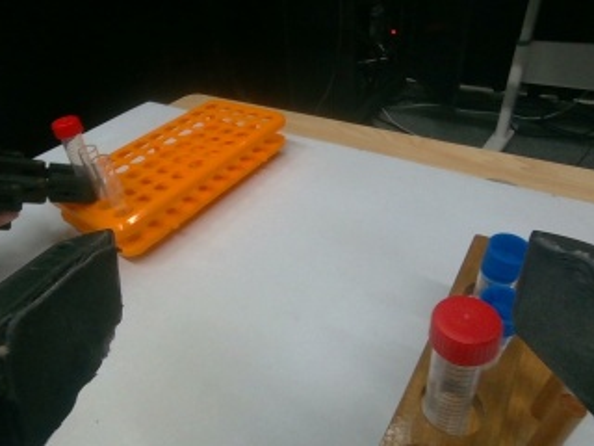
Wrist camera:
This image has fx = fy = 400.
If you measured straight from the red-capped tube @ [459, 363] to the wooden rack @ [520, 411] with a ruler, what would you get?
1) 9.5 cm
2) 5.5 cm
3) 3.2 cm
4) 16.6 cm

2)

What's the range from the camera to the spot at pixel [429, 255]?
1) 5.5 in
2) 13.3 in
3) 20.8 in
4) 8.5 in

2)

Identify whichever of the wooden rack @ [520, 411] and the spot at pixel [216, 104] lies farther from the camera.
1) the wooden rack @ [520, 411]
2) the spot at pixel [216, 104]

2)

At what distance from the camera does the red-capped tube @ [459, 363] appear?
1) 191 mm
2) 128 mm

2)

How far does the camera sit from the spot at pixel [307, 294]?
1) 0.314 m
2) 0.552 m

1)

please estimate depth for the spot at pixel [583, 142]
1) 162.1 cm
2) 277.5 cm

1)

